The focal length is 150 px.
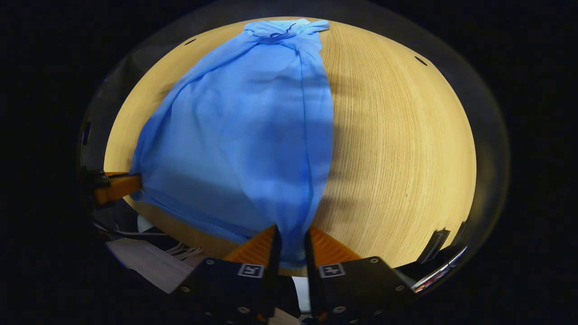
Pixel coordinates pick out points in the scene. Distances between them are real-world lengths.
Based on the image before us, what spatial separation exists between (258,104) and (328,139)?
0.087m

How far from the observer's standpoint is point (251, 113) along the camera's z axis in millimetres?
142

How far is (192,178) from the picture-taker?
14.5 centimetres

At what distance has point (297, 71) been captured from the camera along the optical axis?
0.143m

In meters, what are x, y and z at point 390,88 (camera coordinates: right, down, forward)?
(0.152, -0.133, 0.147)

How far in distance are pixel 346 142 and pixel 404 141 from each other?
84mm

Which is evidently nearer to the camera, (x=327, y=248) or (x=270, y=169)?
(x=327, y=248)

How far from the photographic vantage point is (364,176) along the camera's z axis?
0.135 meters

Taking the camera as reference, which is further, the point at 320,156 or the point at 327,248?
the point at 320,156

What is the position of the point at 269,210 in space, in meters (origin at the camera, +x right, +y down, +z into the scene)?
(-0.020, 0.050, 0.136)

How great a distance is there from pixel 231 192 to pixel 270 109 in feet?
0.356

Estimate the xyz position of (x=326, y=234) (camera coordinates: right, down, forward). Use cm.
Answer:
(3.4, 7.2, 11.8)

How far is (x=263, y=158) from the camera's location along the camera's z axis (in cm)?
14.0

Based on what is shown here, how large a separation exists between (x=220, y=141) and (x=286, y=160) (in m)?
0.077

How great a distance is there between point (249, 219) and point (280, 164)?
2.92 inches

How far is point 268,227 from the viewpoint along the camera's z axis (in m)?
0.134

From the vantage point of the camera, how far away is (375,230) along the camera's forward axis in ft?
0.415

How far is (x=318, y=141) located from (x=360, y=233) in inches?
4.75

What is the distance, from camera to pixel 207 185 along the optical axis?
0.471ft

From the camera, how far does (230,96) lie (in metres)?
0.146
